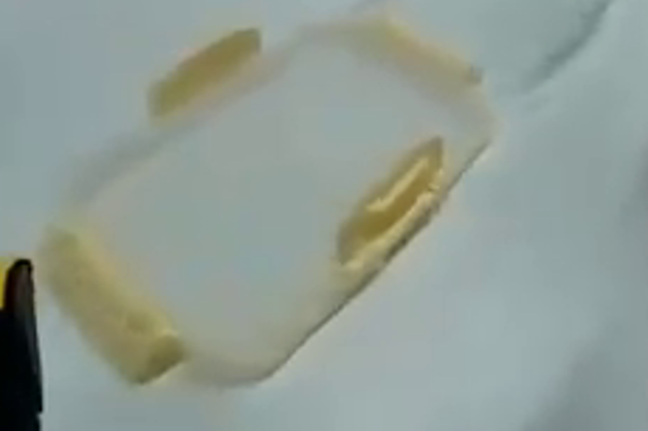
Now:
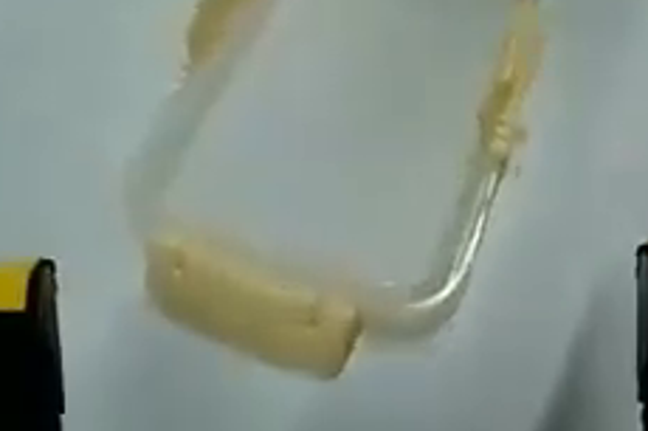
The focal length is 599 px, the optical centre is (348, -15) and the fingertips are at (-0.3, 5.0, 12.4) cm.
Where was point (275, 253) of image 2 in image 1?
[149, 277]
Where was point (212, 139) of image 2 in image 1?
[142, 177]
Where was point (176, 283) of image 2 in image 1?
[59, 260]
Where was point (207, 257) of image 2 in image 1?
[90, 250]
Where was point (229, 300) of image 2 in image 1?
[92, 288]
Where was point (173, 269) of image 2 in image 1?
[61, 249]
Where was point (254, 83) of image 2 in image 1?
[196, 148]
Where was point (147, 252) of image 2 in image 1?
[48, 230]
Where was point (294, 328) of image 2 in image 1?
[126, 328]
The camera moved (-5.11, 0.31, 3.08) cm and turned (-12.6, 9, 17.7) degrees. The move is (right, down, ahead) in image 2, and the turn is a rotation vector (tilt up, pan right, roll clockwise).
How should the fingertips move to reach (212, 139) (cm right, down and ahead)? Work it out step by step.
Same point in image 1: (142, 177)
Lens distortion: significant, but it mostly cancels in the depth
Without the rotation = (142, 177) rotated by (12.6, -9, -17.7) degrees = (97, 115)
Disparity in x = 97 − 212 = -115 px
Pixels from centre = 97 − 348 = -251 px
Depth = (focal length × move right − pixels from centre × move ahead) / disparity = (599 × (-5.11) − (-251) × 3.08) / (-115) = (-3060.89 − (-773.08)) / (-115) = -2287.81 / (-115) = 19.9 cm
Right of the camera ≈ -4.7 cm
Down from the camera ≈ 5.3 cm
Offset = (right, down, depth) − fingertips = (-4.7, 5.3, 19.9) − (-0.3, 5.0, 12.4) = (-4.4, 0.3, 7.5) cm
Would closing now pinch that exact spot? no
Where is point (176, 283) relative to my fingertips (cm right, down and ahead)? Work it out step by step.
Same point in image 1: (59, 260)
Lens distortion: too large to triangulate
Depth by eye ≈ 15.1 cm
Right of the camera ≈ -4.9 cm
Down from the camera ≈ 8.5 cm
Offset = (right, down, depth) − fingertips = (-4.9, 8.5, 15.1) − (-0.3, 5.0, 12.4) = (-4.6, 3.5, 2.7) cm
Would closing now pinch that exact spot? no
